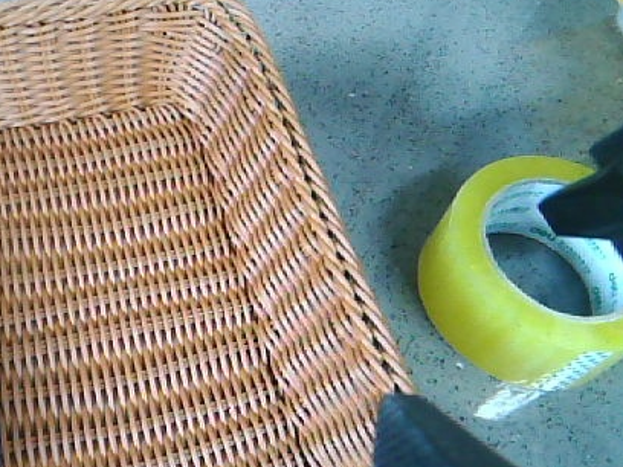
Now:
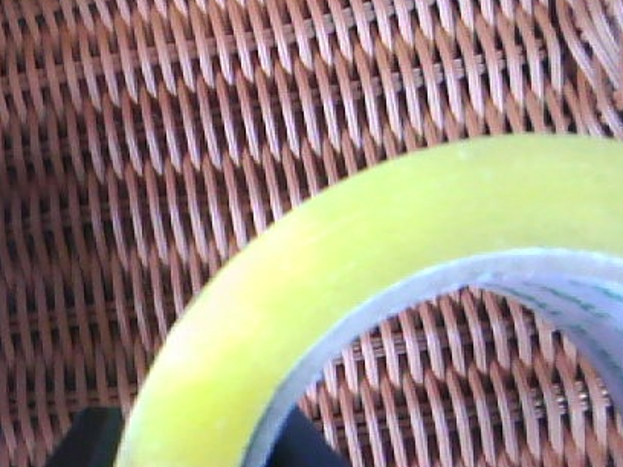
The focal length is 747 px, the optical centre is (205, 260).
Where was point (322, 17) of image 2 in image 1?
[101, 152]
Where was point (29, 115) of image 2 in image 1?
out of view
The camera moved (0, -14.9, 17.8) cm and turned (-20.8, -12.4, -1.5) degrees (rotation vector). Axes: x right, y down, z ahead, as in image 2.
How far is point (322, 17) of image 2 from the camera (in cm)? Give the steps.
Match in image 1: (101, 152)
Lens distortion: small
With the camera's turn undone = (101, 152) rotated by (20.8, 12.4, 1.5) degrees = (270, -155)
Shift in y = -155 - 17 = -172 px
Pixels from centre = -155 - 260 = -415 px
Depth = (focal length · move down - pixels from centre · move ahead) / shift = (747 · (-14.9) - (-415) · 17.8) / (-172) = (-11130.3 - (-7387)) / (-172) = -3743.3 / (-172) = 21.8 cm
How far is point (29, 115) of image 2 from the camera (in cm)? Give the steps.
Match in image 1: out of view, so can't triangulate
Estimated depth ≈ 22.4 cm
